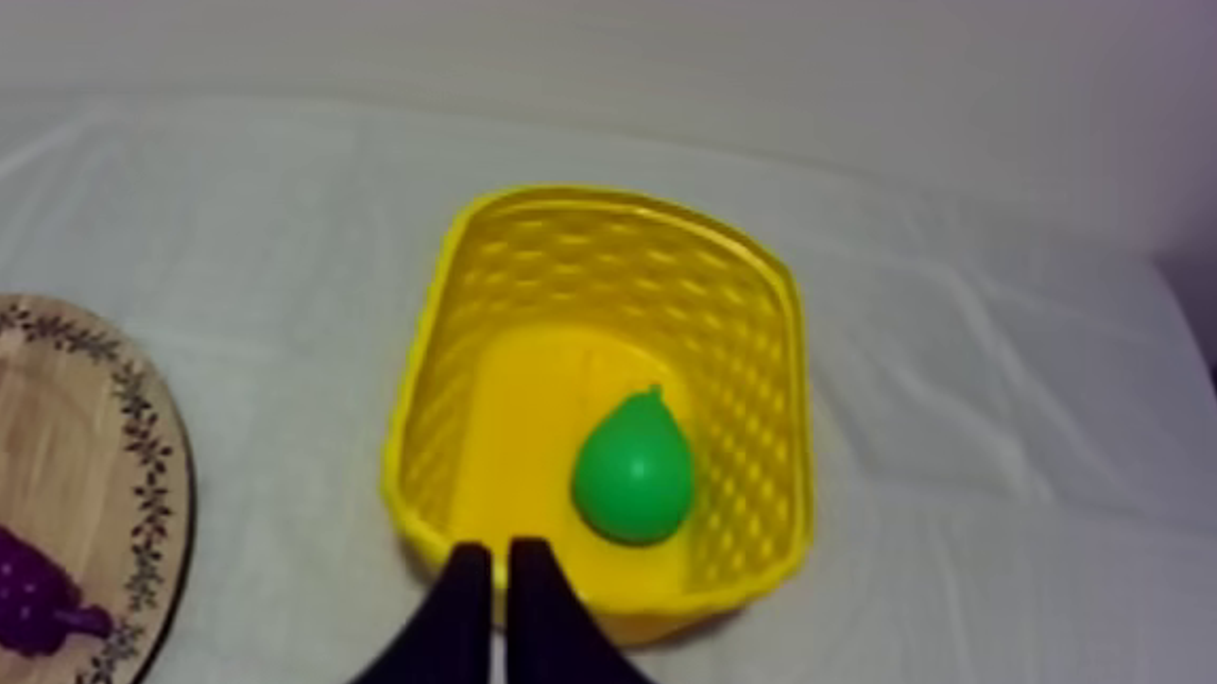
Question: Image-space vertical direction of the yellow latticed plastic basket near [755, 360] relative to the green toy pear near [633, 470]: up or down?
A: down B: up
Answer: B

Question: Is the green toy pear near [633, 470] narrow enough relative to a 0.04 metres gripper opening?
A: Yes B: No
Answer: B

